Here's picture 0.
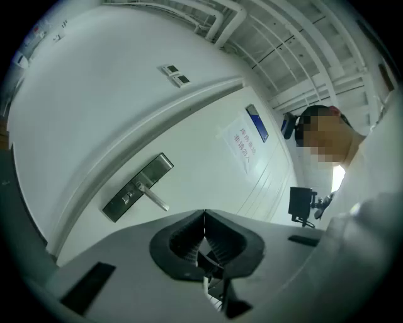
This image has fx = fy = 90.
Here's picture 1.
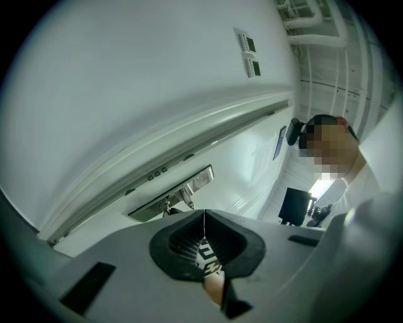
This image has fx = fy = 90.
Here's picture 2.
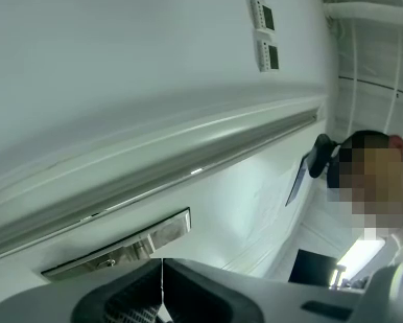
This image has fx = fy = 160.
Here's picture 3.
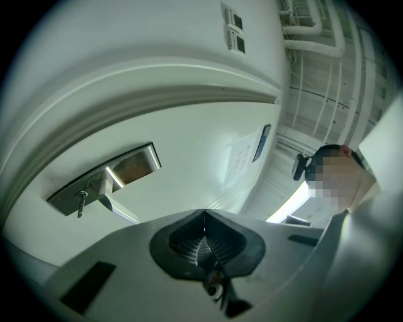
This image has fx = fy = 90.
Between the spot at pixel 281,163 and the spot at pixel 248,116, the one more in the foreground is the spot at pixel 248,116.
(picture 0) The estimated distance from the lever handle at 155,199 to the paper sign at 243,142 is 49.0 centimetres.
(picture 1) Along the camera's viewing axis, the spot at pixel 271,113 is 37.3 centimetres out.
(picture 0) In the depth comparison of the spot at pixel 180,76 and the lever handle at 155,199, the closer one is the lever handle at 155,199.
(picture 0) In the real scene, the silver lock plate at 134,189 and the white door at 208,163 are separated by 30.2 centimetres, point to point.
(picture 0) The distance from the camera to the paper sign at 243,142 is 48.1 centimetres.
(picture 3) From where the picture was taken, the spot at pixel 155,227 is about 6.2 centimetres away.
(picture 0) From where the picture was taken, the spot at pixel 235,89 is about 51.7 centimetres away.
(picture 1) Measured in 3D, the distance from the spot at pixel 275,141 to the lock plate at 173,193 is 65.3 centimetres.
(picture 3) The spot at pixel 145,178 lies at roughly 22.0 centimetres from the camera.
